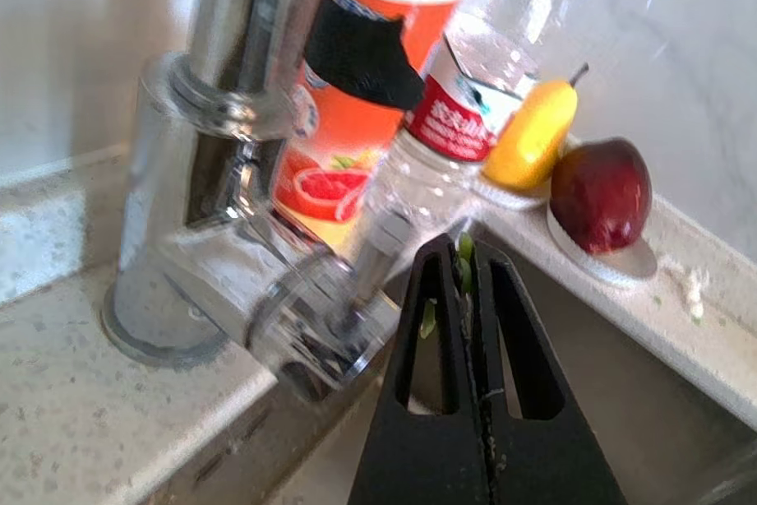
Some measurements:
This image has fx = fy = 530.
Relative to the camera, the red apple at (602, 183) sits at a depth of 16.4 in.
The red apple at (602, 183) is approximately 3.1 in in width.
